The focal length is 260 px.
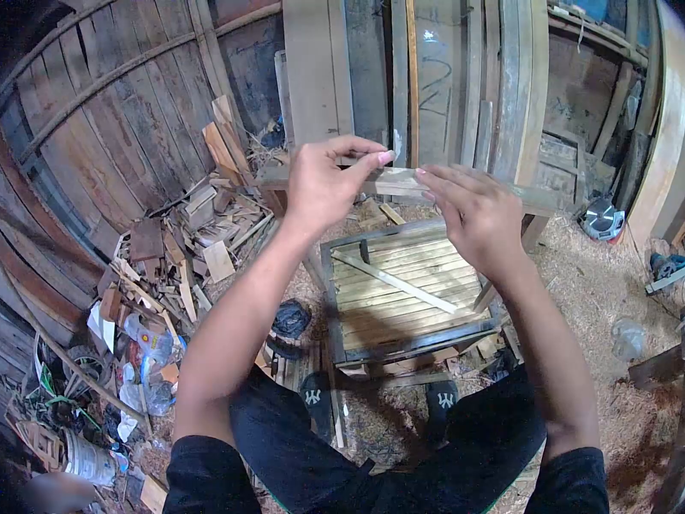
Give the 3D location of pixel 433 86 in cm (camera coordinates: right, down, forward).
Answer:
(37.0, -73.2, 89.9)

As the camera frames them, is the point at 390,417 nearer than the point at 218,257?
Yes

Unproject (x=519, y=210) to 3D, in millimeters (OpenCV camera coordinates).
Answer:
(187, -51, 231)

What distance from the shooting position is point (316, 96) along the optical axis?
107.3 centimetres

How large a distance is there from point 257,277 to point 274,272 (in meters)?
0.02

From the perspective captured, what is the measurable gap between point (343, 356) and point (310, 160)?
450 mm

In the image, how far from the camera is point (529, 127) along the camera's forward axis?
815 mm

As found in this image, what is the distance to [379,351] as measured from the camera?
0.55 meters

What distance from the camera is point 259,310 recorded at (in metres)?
0.27

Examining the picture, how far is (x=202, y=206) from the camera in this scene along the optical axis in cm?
128.6

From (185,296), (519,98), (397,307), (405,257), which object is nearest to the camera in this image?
(397,307)

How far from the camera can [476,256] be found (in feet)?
0.81

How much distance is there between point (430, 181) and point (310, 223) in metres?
0.13

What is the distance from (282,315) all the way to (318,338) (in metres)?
0.17

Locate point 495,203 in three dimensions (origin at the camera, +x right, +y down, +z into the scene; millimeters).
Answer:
(145, -53, 216)

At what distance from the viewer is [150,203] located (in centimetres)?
134.8

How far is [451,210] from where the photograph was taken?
25.9 centimetres

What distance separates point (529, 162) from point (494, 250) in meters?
1.07

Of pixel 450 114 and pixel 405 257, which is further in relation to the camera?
pixel 450 114

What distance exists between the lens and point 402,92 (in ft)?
2.99

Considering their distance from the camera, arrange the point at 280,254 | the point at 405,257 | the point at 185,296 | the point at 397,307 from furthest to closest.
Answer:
1. the point at 185,296
2. the point at 405,257
3. the point at 397,307
4. the point at 280,254

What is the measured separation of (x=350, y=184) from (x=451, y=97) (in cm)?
97.6
